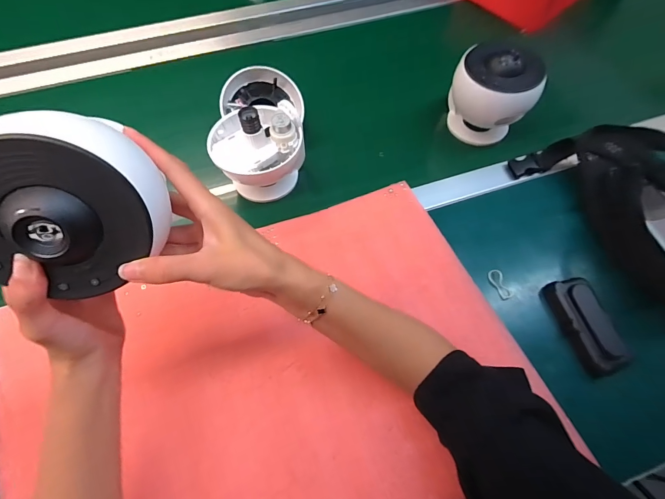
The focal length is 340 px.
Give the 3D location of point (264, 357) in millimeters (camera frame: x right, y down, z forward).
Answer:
(-74, 117, 372)

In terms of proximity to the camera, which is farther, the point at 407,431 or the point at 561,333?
the point at 561,333

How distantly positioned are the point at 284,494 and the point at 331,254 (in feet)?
0.85

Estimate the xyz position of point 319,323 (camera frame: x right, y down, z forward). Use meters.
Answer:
(-0.011, 0.062, 0.288)

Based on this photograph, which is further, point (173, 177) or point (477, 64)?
point (477, 64)

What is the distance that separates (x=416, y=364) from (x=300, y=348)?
13.3 centimetres

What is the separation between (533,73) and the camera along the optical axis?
0.46 meters

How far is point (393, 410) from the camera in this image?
13.92 inches

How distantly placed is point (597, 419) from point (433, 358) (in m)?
0.23

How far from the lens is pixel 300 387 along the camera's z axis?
1.182ft

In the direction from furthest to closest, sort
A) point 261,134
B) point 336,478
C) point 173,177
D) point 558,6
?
1. point 558,6
2. point 261,134
3. point 336,478
4. point 173,177

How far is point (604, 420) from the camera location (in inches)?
14.36

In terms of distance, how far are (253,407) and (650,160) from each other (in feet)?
1.86

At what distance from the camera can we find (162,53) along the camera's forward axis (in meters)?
0.63

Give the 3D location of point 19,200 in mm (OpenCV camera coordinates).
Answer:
(-173, -27, 190)

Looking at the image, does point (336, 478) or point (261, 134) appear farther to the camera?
point (261, 134)

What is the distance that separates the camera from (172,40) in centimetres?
66.1

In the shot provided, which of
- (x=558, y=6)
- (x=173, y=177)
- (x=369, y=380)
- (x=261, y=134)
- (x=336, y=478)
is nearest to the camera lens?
(x=173, y=177)

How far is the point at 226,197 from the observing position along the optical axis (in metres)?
0.50

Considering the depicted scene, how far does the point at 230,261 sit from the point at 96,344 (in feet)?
0.42

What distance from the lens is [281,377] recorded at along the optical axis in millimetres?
364

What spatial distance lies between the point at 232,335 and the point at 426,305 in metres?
0.23

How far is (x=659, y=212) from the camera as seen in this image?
400 millimetres
